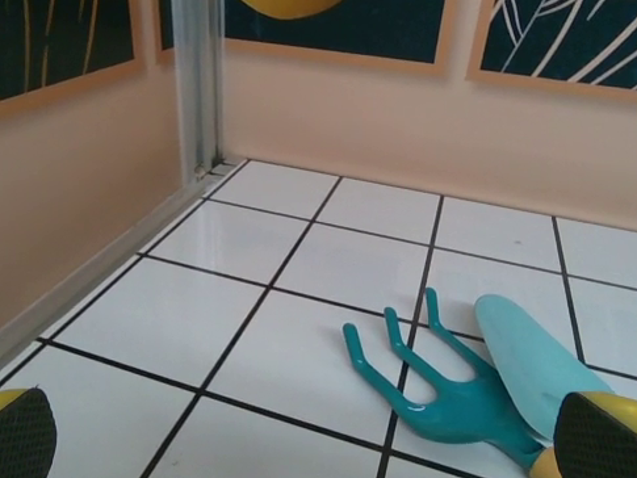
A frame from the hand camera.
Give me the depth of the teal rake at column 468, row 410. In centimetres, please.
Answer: Somewhere near 26.6 centimetres.
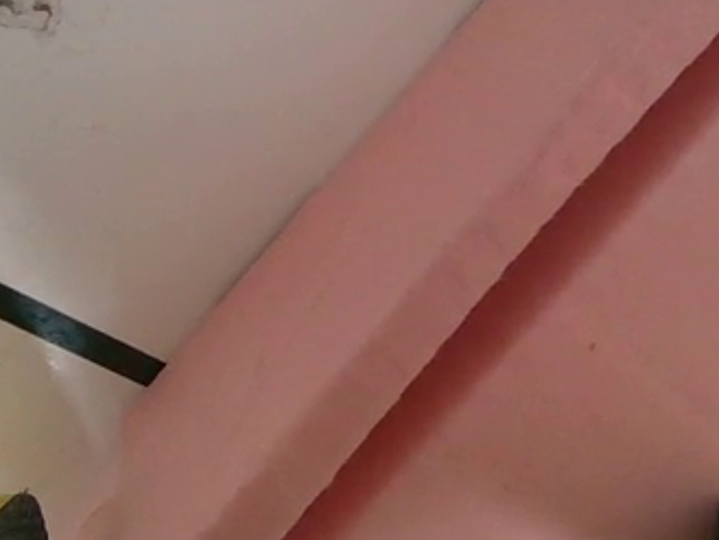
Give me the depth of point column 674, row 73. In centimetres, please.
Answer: Somewhere near 6.9 centimetres.
